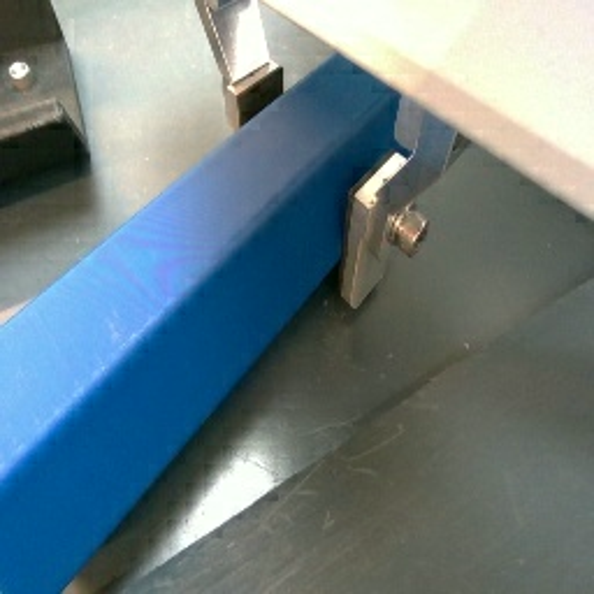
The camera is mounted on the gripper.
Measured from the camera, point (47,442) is 7.0 cm away.
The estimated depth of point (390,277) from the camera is 14.7 cm.
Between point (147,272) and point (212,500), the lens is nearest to point (147,272).
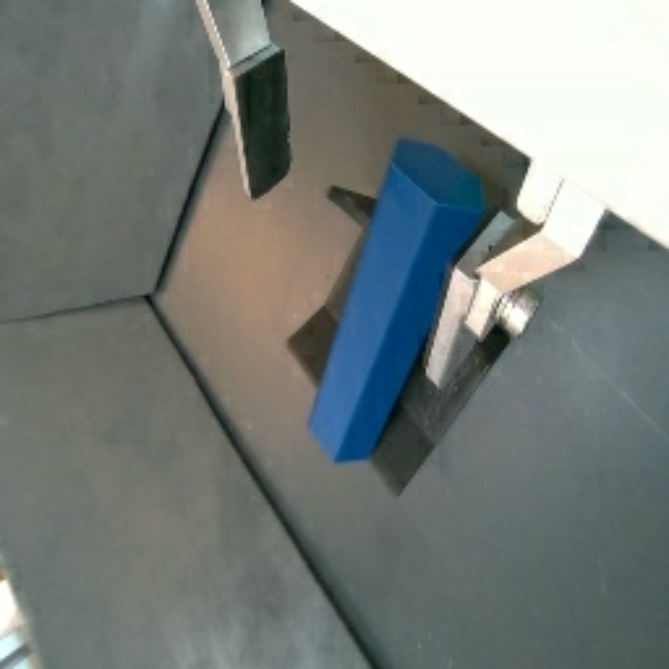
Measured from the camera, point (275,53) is 14.2 cm away.
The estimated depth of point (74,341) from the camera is 43.5 cm.
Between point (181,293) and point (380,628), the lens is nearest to point (380,628).
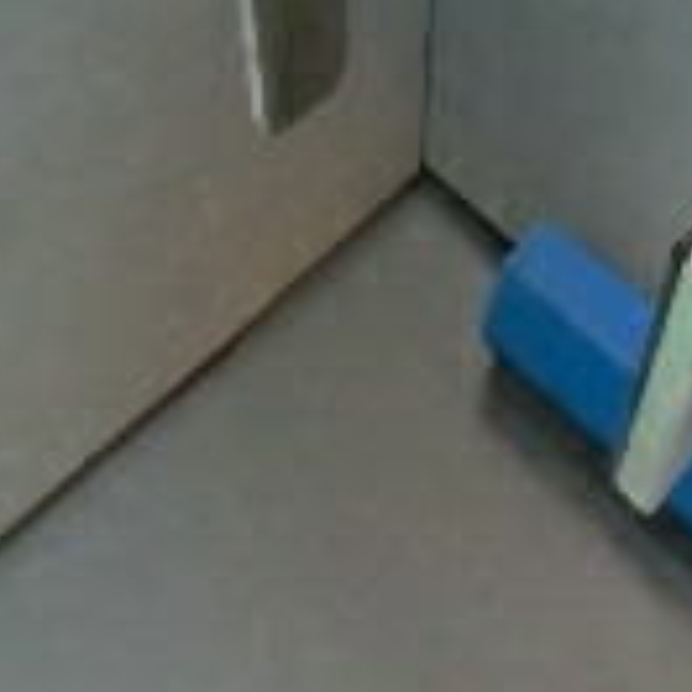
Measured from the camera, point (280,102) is 16.9 cm away.
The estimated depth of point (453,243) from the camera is 39.4 cm.
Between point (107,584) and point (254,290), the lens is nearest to point (107,584).
